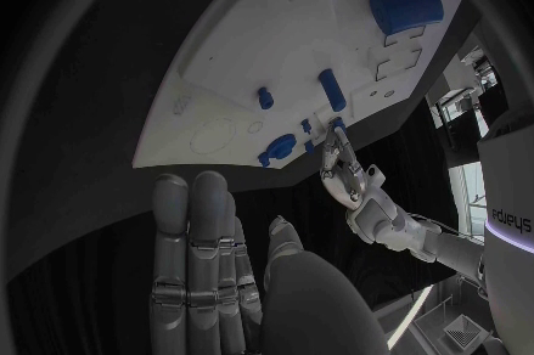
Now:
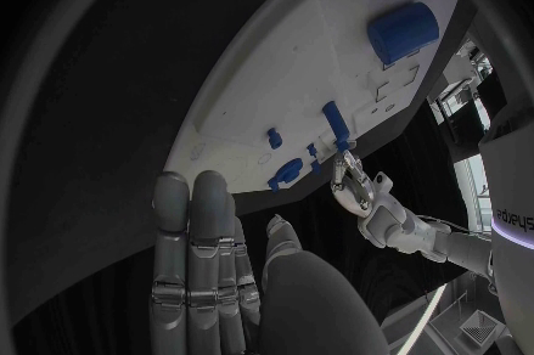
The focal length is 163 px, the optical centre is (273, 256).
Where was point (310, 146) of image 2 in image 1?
[305, 122]
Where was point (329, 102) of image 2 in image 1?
[326, 70]
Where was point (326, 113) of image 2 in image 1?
[323, 81]
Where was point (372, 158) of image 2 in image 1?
[367, 151]
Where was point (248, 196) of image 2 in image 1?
[237, 170]
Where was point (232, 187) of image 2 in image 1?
[220, 156]
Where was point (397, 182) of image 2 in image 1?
[389, 179]
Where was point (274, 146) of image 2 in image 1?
[264, 106]
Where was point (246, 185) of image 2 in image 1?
[234, 156]
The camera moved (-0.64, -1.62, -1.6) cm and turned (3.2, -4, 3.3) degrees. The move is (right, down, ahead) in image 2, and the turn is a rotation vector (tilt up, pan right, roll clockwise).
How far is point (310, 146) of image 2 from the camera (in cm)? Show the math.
Same point in image 1: (305, 122)
Lens distortion: too large to triangulate
Estimated depth ~ 26.5 cm
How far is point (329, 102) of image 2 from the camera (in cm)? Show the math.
Same point in image 1: (326, 70)
Lens distortion: too large to triangulate
Estimated depth ~ 14.4 cm
